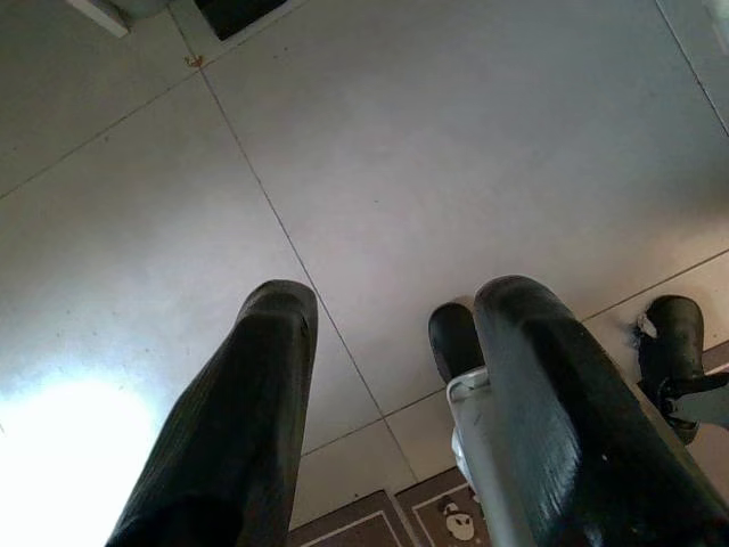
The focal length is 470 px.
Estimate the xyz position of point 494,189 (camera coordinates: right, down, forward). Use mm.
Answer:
(174, -116, 637)

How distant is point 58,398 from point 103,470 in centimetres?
13.8

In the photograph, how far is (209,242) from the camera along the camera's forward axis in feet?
2.28

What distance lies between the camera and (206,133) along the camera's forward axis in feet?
2.25

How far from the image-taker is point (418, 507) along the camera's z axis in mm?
678

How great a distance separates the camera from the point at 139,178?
27.80 inches

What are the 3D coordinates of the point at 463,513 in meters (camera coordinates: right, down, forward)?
(0.136, 0.348, 0.667)

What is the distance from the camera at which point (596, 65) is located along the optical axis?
61.5 centimetres

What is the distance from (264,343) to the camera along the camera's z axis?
0.07 metres

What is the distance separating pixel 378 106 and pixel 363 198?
132mm

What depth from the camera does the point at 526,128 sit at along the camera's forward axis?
0.63m

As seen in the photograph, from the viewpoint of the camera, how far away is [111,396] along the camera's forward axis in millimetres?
735

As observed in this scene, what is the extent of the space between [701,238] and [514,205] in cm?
24.5

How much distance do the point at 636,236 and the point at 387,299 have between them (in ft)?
1.14

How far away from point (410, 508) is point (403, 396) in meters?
0.17

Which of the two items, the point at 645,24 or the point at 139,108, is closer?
the point at 645,24

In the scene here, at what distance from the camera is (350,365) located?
26.69 inches

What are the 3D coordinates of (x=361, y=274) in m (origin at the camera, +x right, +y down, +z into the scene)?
(-0.011, 0.000, 0.667)

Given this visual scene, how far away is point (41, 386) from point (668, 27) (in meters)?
1.07
